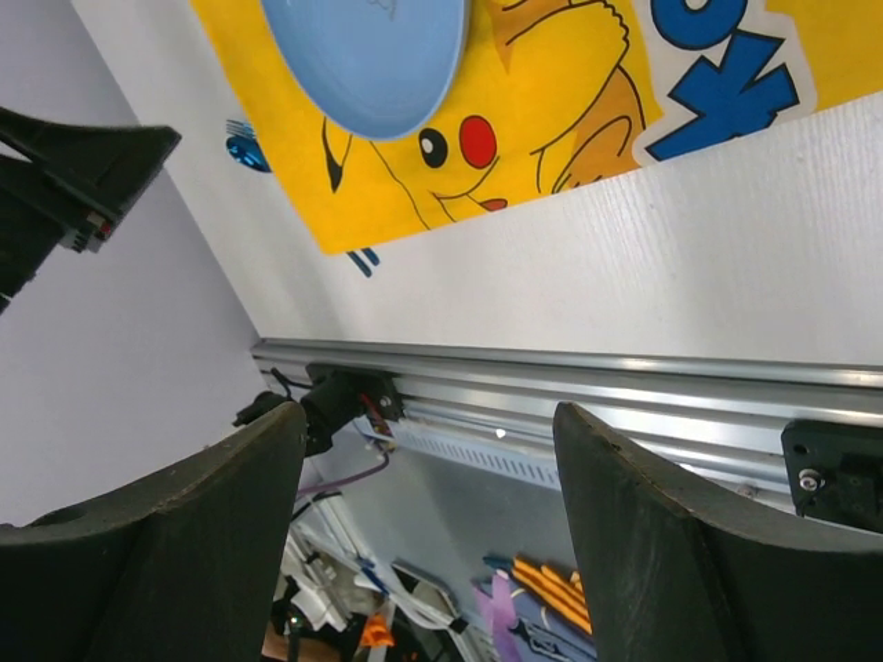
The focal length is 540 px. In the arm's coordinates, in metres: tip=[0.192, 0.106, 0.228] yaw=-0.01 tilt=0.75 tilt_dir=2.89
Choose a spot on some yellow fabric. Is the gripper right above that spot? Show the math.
Yellow fabric: pixel (569, 79)
Spot straight below the gripper: (718, 170)
Gap right in the image ≈ -0.092 m
Gap up in the image ≈ 0.027 m
Image right, in the arm's axes = (cos(yaw), sin(yaw)) = (cos(-0.01), sin(-0.01)) = (1.000, -0.010)
Image up, in the arm's axes = (-sin(yaw), cos(yaw)) = (0.010, 1.000)
Move = gap right * image right + gap up * image up = -0.092 * (1.000, -0.010) + 0.027 * (0.010, 1.000) = (-0.092, 0.028) m
New position = tip + move = (0.192, 0.106) + (-0.092, 0.028) = (0.100, 0.134) m
Length of the move = sqrt((-0.092)^2 + 0.028^2) = 0.096 m
Lined up (within 0.02 m)? 0.096 >= 0.02, so no
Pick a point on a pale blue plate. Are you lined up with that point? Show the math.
Pale blue plate: pixel (375, 62)
Spot straight below the gripper: (718, 170)
Gap right in the image ≈ -0.248 m
Gap up in the image ≈ 0.009 m
Image right, in the arm's axes = (cos(yaw), sin(yaw)) = (cos(-0.01), sin(-0.01)) = (1.000, -0.010)
Image up, in the arm's axes = (-sin(yaw), cos(yaw)) = (0.010, 1.000)
Move = gap right * image right + gap up * image up = -0.248 * (1.000, -0.010) + 0.009 * (0.010, 1.000) = (-0.248, 0.011) m
New position = tip + move = (0.192, 0.106) + (-0.248, 0.011) = (-0.056, 0.117) m
Length of the move = sqrt((-0.248)^2 + 0.011^2) = 0.248 m
Lined up (within 0.02 m)? 0.248 >= 0.02, so no
